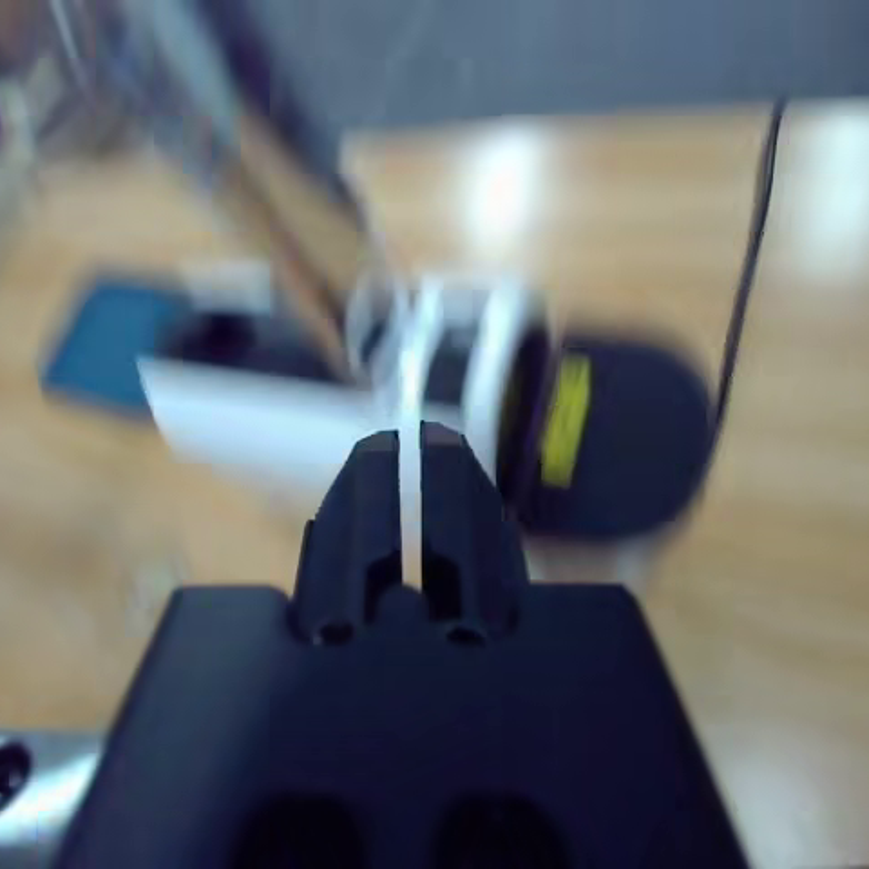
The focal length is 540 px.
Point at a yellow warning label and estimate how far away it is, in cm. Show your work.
Pixel: (572, 388)
Endpoints: (551, 486), (581, 357)
Apparent size = √((581 − 551)² + (486 − 357)²) = 132 px
Physical size ≈ 6.2 cm
Distance from the camera = focal length × physical size ÷ apparent size = 540 × 6.2 ÷ 132 = 25.4 cm
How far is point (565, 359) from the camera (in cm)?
24.7
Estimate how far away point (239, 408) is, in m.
0.249
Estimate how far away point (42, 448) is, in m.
0.645
